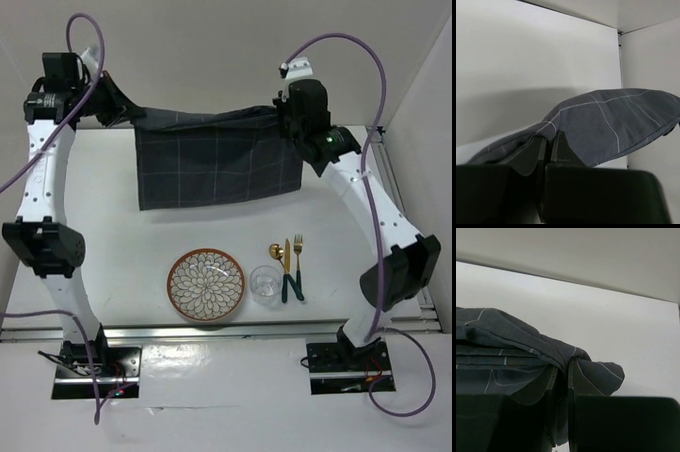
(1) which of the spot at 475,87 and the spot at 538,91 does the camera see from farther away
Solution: The spot at 538,91.
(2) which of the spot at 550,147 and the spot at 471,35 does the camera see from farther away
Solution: The spot at 471,35.
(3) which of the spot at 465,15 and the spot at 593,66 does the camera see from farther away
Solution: The spot at 593,66.
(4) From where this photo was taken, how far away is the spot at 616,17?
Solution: 697 millimeters.
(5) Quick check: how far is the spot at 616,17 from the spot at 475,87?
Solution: 570 millimeters.
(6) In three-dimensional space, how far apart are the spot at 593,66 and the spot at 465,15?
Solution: 465 millimeters.
